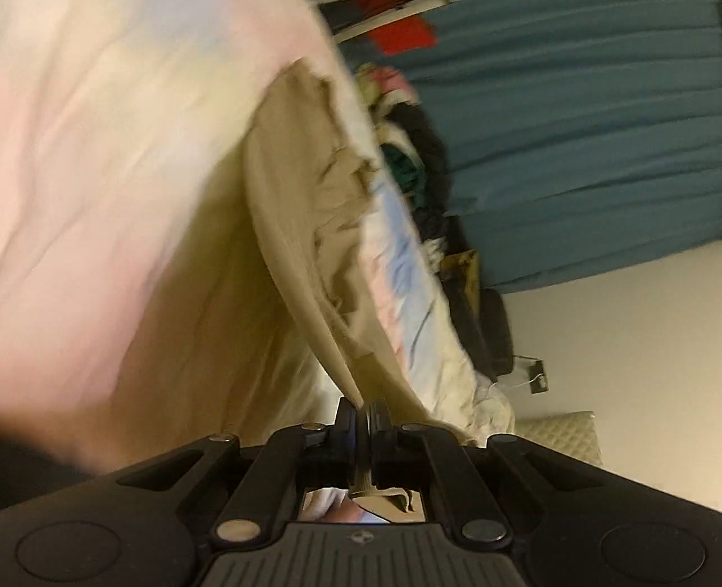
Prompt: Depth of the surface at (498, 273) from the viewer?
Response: 7.9 ft or so.

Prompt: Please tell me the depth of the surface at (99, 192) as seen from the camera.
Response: Depth: 0.7 ft.

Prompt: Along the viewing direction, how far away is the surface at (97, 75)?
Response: It's about 0.8 ft away.

